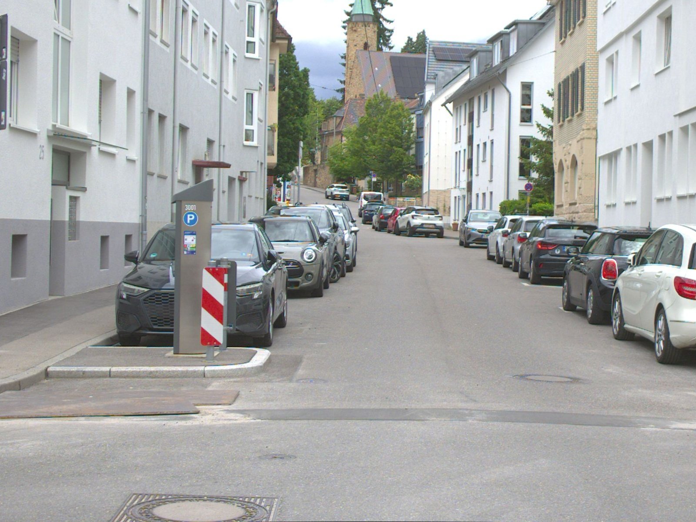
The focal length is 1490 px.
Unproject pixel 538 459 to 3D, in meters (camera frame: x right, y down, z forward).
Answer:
(1.21, 1.25, 9.45)

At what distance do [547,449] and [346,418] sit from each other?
1810 millimetres

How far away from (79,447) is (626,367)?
8029 millimetres

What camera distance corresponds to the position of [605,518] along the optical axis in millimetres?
7687

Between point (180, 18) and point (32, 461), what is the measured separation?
25032 mm

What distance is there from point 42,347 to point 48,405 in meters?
4.24

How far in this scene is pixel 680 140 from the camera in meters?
34.9

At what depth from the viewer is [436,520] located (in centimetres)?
740

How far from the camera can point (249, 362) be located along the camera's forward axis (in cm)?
1456

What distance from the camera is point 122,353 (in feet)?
50.7

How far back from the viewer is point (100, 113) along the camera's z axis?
2394cm

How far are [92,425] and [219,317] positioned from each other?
12.4ft

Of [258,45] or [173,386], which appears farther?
[258,45]

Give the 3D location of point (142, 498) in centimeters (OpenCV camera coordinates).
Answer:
(-107, 123, 782)

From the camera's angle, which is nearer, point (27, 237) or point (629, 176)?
point (27, 237)

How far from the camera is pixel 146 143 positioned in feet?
92.9

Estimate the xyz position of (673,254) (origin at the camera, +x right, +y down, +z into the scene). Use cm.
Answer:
(384, -8, 1758)

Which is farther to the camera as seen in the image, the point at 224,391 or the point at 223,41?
the point at 223,41

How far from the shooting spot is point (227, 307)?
47.2 feet

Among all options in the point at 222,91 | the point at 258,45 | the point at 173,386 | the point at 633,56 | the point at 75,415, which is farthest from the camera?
the point at 258,45

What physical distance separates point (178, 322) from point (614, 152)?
1220 inches

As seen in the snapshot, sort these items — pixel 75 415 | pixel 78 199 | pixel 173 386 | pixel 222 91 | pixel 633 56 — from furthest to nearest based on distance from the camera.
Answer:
pixel 633 56
pixel 222 91
pixel 78 199
pixel 173 386
pixel 75 415

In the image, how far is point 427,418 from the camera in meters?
11.2
